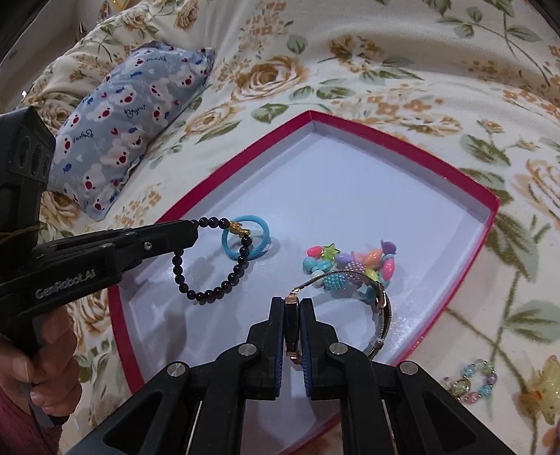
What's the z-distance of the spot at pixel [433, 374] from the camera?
about 8.9 centimetres
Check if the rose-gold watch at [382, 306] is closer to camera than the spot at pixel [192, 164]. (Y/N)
Y
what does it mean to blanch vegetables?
boil them briefly, then chill in ice water
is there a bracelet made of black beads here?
yes, there is
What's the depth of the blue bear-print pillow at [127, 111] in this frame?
about 41.7 centimetres
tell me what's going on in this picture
a black gripper is reaching over an open box with a white inside and a dark red rim, which holds a few bracelets and other accessories. the box sits on a cream floral fabric, with a few more small colorful items lying to the right. a hand is visible on the left, near a patterned blue and white cushion.
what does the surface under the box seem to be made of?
it looks like fabric with a floral print.
